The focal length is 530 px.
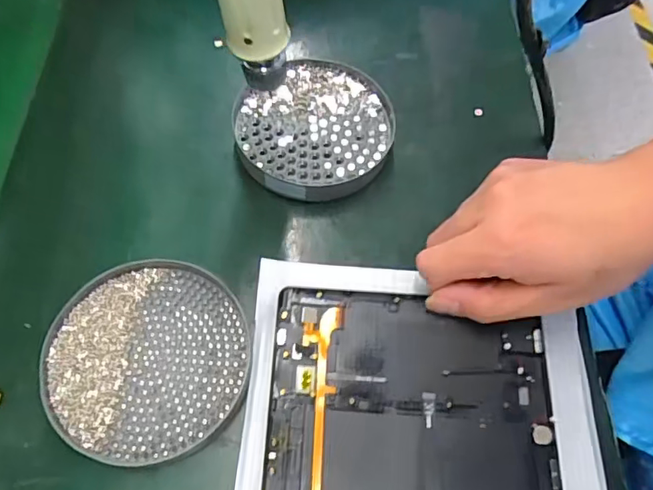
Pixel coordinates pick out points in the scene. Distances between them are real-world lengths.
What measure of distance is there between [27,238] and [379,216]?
239 mm

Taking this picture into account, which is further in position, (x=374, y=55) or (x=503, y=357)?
(x=374, y=55)

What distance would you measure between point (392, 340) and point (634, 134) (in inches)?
56.07

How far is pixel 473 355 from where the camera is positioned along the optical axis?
31.2cm

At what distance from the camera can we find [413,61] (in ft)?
1.432

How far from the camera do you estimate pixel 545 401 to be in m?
0.302

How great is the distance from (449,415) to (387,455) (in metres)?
0.041

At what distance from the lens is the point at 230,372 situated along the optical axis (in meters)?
0.306

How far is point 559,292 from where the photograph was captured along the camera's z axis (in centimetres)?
28.8

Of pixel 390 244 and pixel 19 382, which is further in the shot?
pixel 390 244

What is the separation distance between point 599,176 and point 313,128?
18.9 centimetres

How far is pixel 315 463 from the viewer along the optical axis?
0.285m

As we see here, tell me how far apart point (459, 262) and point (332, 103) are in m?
0.168

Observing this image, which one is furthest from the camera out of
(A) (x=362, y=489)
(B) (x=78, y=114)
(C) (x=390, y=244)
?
(B) (x=78, y=114)

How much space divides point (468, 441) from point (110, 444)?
0.634 feet

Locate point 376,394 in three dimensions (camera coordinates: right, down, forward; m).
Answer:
(0.028, 0.084, 0.301)

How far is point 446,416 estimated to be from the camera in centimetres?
29.7

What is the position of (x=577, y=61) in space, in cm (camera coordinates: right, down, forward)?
(68.6, -50.2, 144.8)

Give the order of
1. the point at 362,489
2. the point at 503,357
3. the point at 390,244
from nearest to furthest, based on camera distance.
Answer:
the point at 362,489 → the point at 503,357 → the point at 390,244

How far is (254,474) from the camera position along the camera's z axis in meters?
0.282

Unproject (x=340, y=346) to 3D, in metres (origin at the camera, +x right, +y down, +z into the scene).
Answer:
(0.008, 0.059, 0.311)

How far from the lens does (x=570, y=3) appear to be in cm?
76.5
